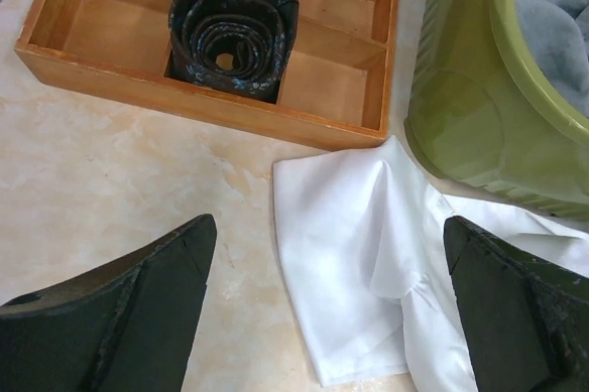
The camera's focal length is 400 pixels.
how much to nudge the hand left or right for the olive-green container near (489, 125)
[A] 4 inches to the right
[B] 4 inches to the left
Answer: A
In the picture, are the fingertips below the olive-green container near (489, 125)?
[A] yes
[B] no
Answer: A
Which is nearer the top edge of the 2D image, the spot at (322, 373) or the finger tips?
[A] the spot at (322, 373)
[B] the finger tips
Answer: B
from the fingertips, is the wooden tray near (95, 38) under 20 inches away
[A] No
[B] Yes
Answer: B
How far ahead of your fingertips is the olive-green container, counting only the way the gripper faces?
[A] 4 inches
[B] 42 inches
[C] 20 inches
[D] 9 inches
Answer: A
